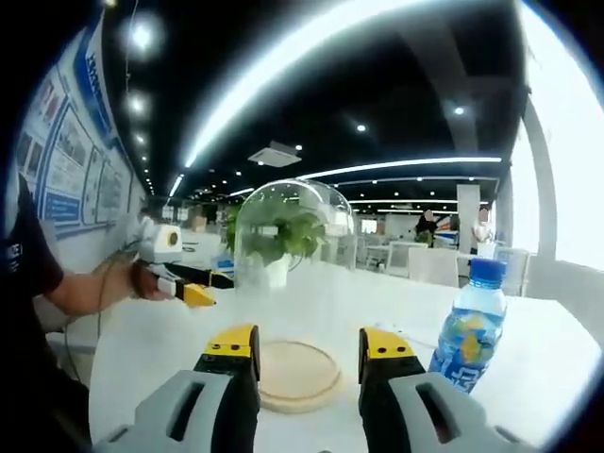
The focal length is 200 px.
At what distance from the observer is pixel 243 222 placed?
202 millimetres

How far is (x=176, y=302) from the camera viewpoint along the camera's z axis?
16.29 inches

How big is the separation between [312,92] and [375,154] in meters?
1.891

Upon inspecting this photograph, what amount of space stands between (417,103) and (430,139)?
3.001 feet

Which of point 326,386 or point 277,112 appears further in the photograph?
point 277,112

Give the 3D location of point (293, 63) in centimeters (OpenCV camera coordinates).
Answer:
(-20.9, -198.4, 172.1)

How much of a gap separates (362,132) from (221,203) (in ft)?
12.842

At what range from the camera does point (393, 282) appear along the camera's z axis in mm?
886

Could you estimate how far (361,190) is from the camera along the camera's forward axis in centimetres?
510.5

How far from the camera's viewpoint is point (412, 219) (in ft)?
15.216

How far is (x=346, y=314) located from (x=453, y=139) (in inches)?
140.58

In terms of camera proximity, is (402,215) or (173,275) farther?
(402,215)

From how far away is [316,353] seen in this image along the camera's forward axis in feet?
0.948

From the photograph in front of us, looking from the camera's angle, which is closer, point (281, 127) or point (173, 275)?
point (173, 275)

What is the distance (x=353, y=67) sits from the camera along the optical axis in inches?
66.72

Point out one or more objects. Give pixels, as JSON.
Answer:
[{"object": "glass dome cover", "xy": [294, 247]}, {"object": "white counter", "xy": [142, 349]}, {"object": "Mizone bottle", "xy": [469, 338]}]

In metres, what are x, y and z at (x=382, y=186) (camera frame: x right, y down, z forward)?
(1.915, -1.206, 4.970)

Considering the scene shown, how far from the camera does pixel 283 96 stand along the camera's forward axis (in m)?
2.320
